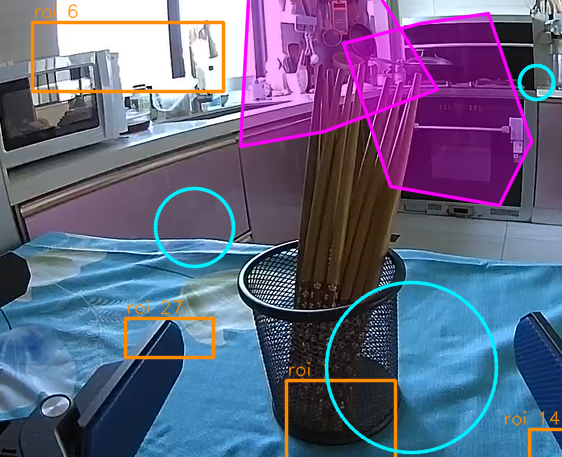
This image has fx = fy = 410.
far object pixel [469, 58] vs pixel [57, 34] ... pixel [469, 58]
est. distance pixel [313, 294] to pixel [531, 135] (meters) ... 2.2
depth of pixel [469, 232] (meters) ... 2.1
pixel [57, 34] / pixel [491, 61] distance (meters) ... 2.4
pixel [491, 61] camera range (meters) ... 2.2
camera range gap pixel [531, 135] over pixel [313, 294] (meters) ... 1.7
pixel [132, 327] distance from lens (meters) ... 0.4
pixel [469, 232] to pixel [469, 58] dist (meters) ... 1.2
